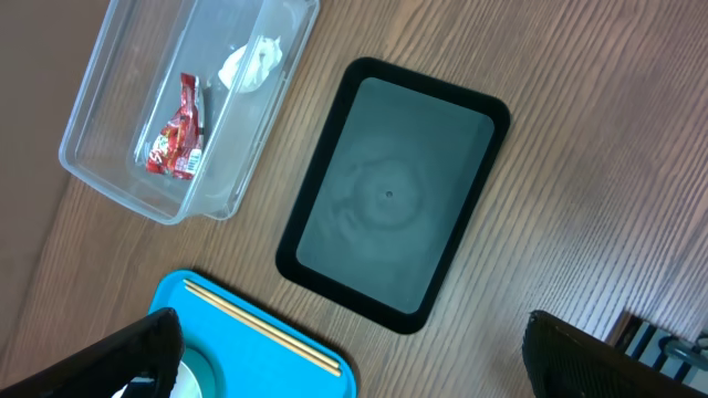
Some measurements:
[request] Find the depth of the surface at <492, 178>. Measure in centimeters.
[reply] 40.4 centimeters
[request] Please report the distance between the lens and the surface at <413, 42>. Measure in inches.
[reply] 16.7 inches
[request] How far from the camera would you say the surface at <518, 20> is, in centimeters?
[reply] 39.6 centimeters
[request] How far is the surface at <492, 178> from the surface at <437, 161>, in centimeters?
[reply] 6.4 centimeters
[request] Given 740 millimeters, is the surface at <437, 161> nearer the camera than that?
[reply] yes
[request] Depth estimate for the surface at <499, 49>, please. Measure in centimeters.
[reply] 40.1 centimeters
